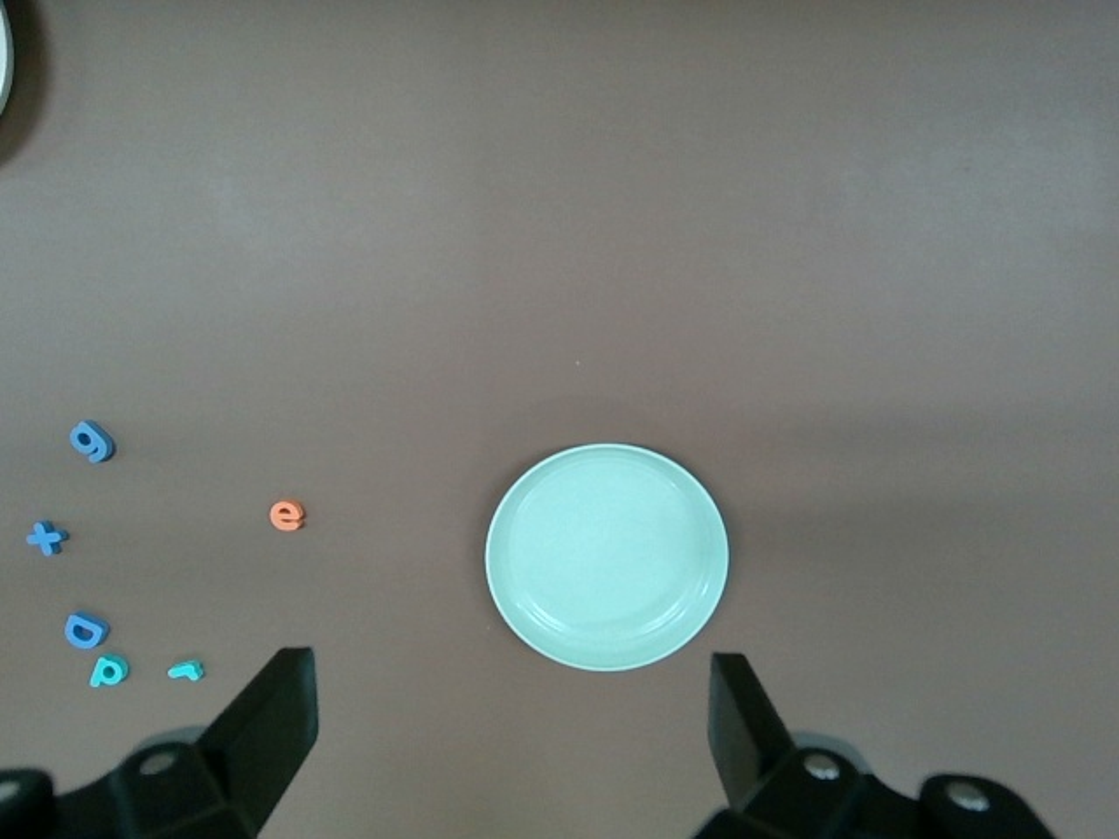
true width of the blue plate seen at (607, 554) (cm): 20
